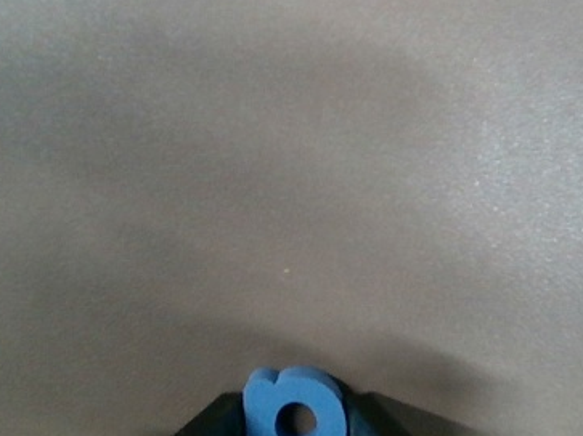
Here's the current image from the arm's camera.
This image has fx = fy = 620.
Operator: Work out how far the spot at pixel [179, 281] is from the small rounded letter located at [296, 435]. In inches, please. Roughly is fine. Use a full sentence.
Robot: The segment joining the spot at pixel [179, 281] and the small rounded letter located at [296, 435] has a length of 2 in.
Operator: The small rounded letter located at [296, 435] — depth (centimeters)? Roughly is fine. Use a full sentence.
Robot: From where the picture was taken, the small rounded letter located at [296, 435] is about 15 cm away.
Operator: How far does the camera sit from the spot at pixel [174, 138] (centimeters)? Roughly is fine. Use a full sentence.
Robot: Measured from the camera, the spot at pixel [174, 138] is 15 cm away.
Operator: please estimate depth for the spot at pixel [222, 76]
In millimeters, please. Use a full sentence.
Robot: In this image, the depth of the spot at pixel [222, 76] is roughly 144 mm.
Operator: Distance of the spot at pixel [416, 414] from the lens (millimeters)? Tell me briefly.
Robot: The depth of the spot at pixel [416, 414] is 151 mm.
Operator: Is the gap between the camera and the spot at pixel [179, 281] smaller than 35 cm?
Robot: Yes.
